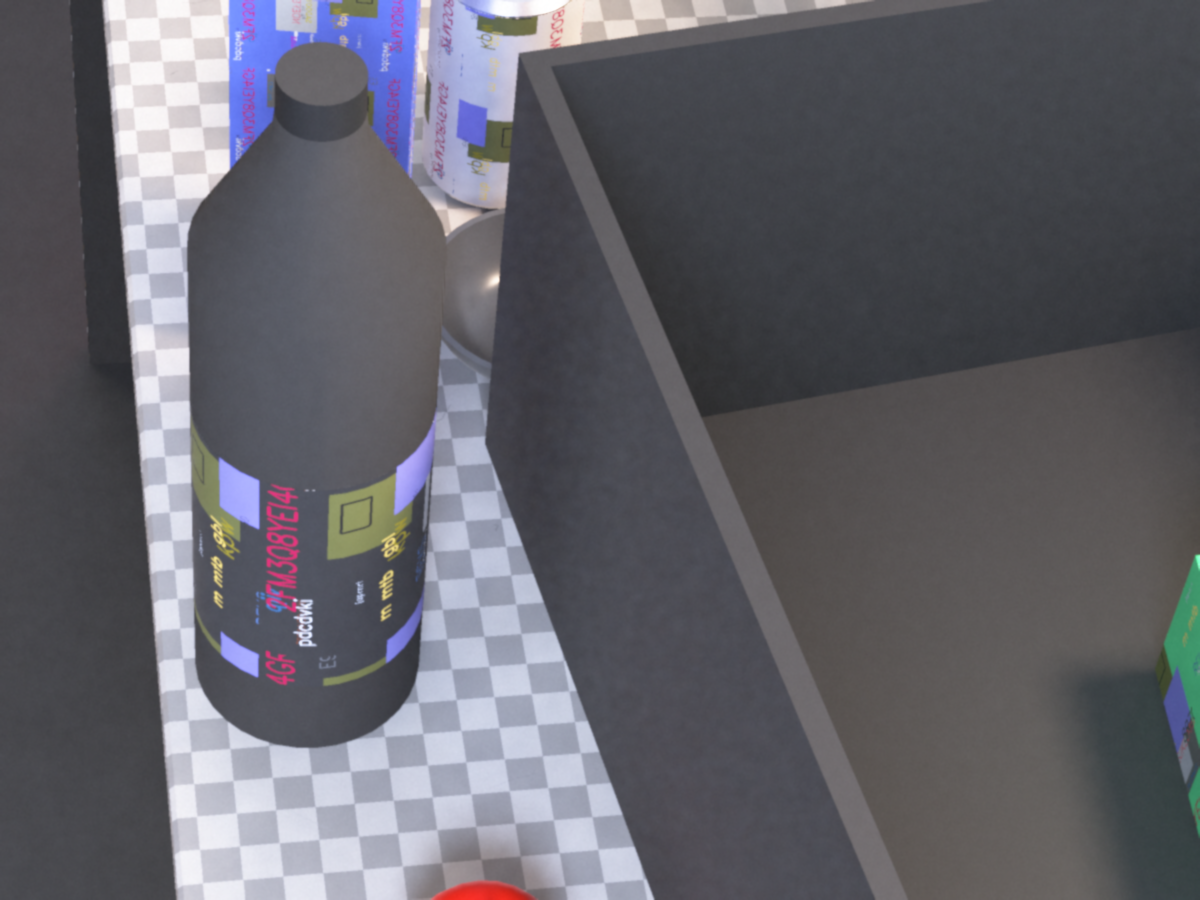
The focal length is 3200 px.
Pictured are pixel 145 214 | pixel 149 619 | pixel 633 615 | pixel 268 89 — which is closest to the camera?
pixel 633 615

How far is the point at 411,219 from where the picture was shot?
41.98 inches

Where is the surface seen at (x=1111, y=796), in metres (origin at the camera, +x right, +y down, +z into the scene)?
(0.199, 0.135, 1.247)

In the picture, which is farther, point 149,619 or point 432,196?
point 149,619

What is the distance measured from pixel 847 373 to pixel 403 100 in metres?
0.236

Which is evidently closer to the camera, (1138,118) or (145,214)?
(1138,118)

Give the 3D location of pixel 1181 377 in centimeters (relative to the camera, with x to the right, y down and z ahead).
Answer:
(25.3, -3.2, 139.6)

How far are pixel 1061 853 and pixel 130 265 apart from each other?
476 mm

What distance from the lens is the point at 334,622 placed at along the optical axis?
46.28 inches

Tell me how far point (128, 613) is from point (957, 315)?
1.021 meters

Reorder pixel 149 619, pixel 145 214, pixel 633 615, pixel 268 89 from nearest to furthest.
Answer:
pixel 633 615, pixel 268 89, pixel 145 214, pixel 149 619

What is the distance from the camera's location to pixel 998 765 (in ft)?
4.107

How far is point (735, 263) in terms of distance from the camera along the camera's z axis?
50.69 inches

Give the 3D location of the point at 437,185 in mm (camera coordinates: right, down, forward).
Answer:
(-73, -118, 1432)

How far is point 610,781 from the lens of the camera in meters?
1.235

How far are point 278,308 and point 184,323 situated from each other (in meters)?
0.325

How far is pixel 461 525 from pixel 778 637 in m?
0.324

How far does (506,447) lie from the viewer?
130.5 centimetres

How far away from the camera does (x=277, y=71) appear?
102.6 cm

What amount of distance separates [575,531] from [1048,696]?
208mm

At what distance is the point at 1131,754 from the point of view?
126.1cm

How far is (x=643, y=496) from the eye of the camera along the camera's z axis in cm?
111.7
